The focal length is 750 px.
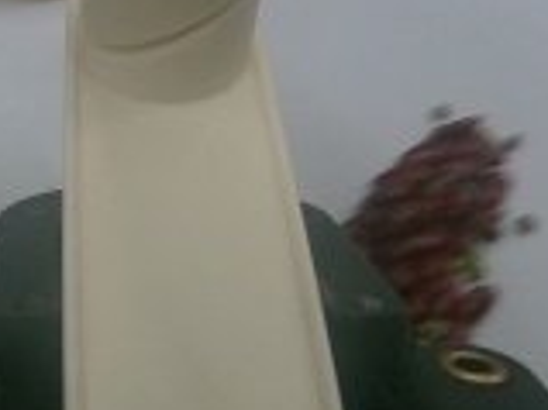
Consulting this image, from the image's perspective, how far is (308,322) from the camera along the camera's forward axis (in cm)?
7.7

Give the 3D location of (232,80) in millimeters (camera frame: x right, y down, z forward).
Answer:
(-5, -15, 94)

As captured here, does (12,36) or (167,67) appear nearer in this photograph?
(167,67)

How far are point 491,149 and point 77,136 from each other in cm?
19.5

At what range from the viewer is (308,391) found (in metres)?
0.073

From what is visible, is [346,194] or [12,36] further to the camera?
[12,36]

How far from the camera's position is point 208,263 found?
7.9 cm

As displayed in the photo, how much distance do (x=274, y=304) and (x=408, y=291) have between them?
14.2cm

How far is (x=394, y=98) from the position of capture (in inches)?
10.90

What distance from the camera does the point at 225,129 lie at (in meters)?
0.091

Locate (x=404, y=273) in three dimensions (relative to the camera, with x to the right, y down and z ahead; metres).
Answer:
(0.035, 0.019, 0.219)

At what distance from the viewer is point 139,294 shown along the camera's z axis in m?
0.076

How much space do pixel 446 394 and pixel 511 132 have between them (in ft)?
0.684

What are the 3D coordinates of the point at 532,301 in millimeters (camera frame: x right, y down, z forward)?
(68, 27, 222)

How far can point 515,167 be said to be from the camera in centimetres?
25.9

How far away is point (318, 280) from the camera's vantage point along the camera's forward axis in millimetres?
89

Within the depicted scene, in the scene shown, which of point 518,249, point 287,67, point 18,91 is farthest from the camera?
point 287,67

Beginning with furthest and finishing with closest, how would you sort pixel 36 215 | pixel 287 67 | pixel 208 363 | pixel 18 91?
pixel 287 67 > pixel 18 91 > pixel 36 215 > pixel 208 363

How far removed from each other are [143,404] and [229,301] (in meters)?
0.014

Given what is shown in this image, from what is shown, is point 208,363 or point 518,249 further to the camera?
point 518,249

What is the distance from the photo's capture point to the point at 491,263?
23.0cm

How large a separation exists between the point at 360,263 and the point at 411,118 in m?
0.183
